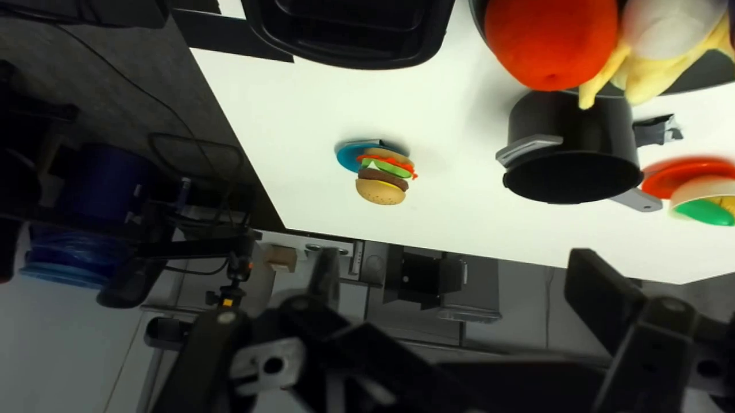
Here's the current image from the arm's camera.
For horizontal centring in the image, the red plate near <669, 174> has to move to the left.
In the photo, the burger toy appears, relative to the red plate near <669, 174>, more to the left.
